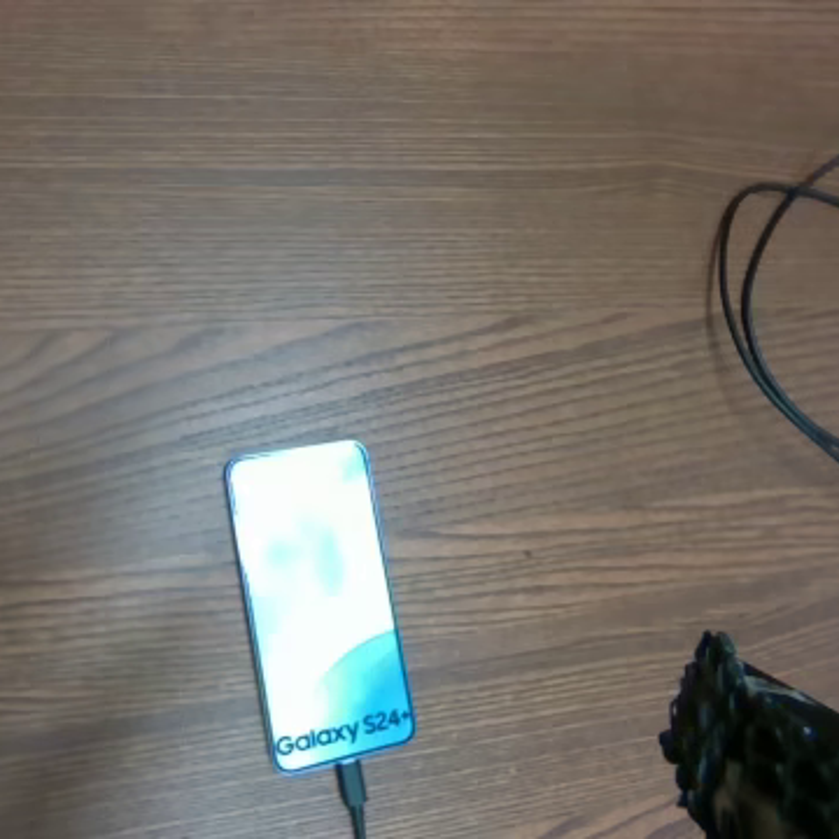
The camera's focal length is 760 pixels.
**Question:** The phone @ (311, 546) is to the right of the end effector, true?
**Answer:** no

**Question:** How much does the wrist need to advance for the fingertips to be even with the phone, in inches?
**Answer:** 9.9

